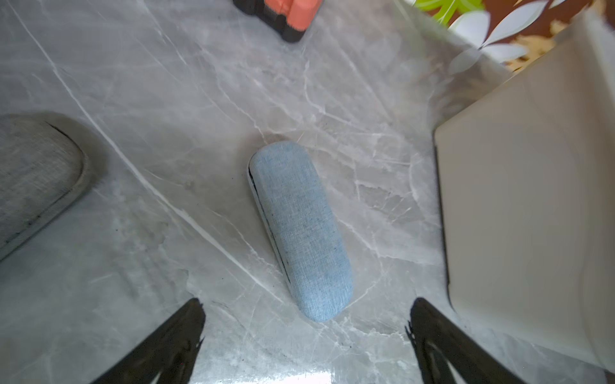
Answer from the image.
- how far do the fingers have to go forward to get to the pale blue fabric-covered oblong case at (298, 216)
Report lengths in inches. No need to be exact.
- ~4 inches
